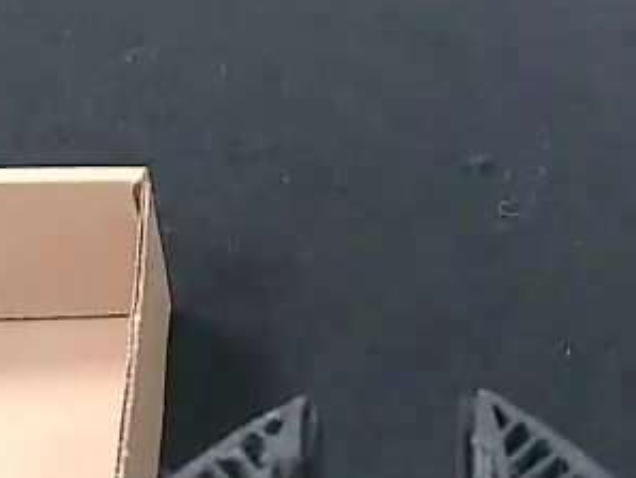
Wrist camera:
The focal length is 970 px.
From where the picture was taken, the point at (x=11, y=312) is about 28.3 cm away.
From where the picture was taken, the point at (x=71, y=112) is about 34.5 cm away.
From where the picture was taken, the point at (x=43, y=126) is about 34.1 cm away.
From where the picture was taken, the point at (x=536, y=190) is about 30.3 cm away.
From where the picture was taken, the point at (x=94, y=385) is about 27.0 cm away.
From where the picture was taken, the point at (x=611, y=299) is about 27.1 cm away.
